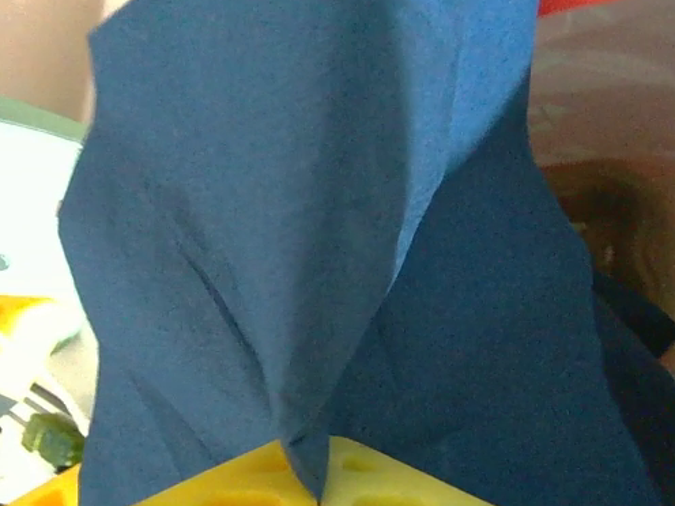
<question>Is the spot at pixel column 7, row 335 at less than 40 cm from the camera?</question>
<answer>yes</answer>
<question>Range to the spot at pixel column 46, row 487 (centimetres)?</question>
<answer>17.5</answer>
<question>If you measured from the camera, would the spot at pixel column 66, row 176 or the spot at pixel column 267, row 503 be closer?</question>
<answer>spot at pixel column 267, row 503</answer>
